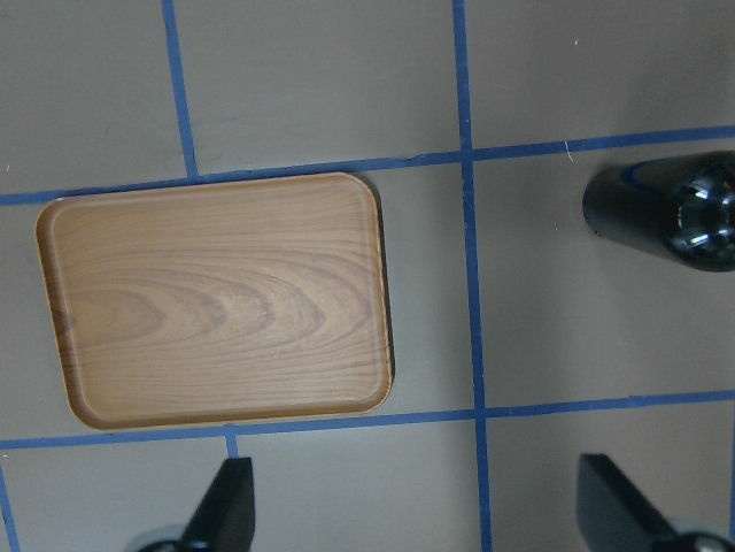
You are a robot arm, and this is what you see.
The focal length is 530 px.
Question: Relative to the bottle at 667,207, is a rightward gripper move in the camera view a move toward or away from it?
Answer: toward

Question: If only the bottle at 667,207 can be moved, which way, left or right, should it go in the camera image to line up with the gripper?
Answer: left

